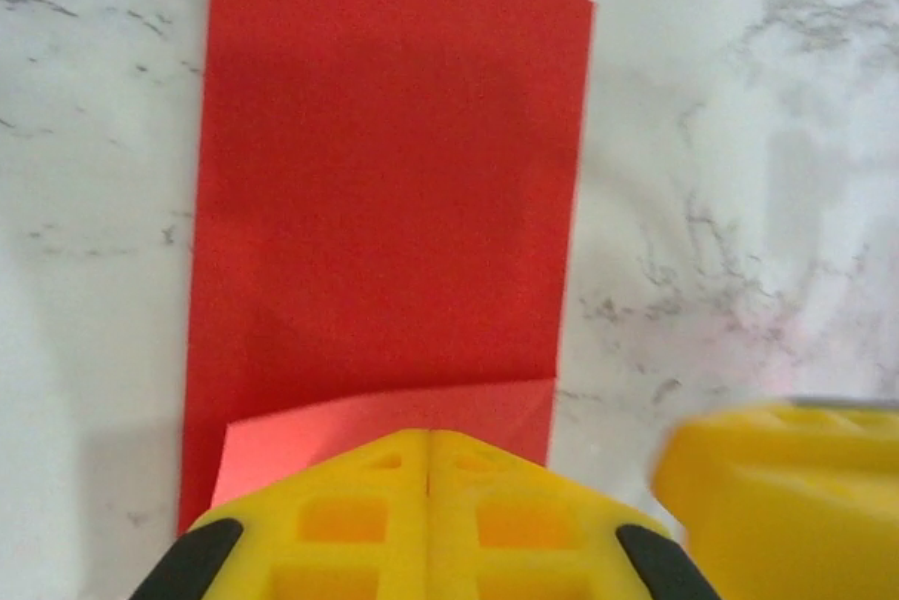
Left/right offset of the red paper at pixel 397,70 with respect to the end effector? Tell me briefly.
Close to 0.8 cm left.
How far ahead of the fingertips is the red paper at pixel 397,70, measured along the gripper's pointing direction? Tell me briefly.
6.1 cm or so.
